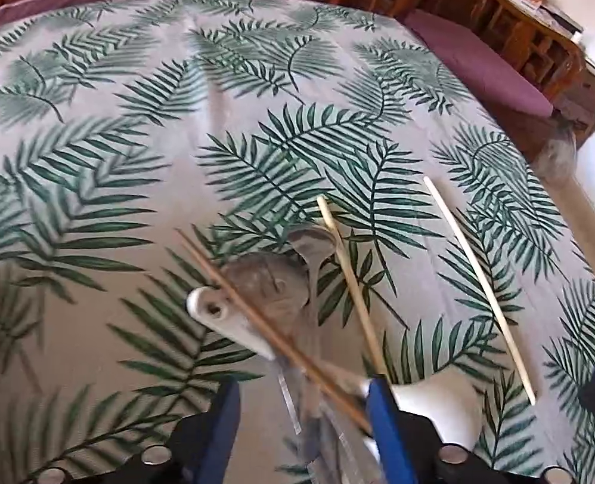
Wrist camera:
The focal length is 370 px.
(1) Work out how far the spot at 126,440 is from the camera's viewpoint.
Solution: 13.6 cm
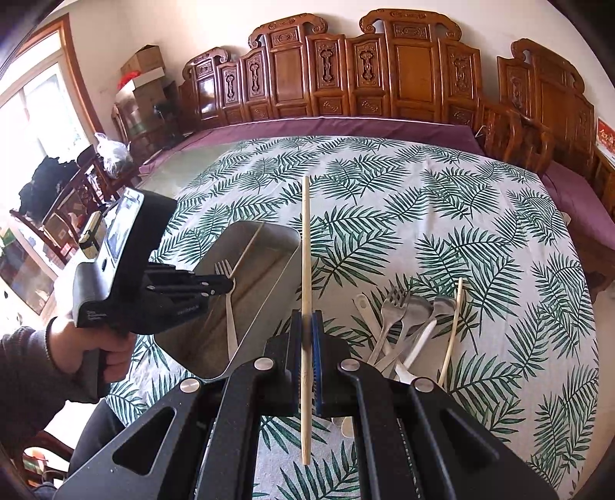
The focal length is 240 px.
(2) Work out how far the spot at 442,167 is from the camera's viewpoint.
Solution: 43.8 cm
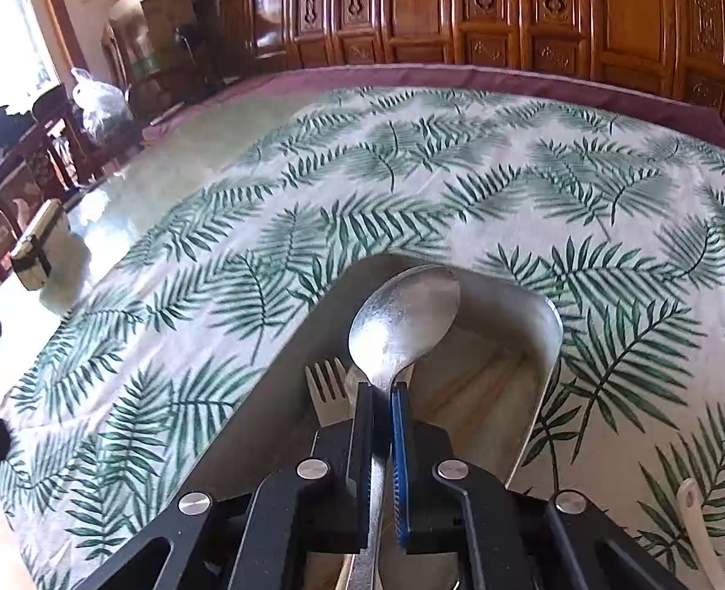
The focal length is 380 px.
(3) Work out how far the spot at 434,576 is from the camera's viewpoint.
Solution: 14.0 cm
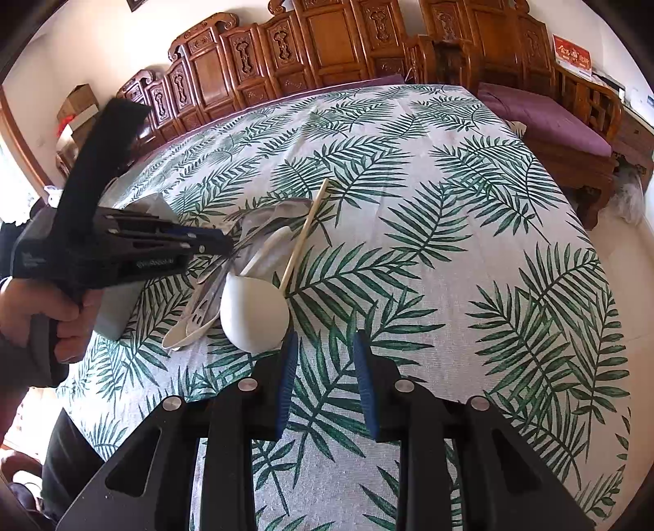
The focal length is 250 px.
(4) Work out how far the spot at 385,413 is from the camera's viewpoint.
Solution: 7.0 cm
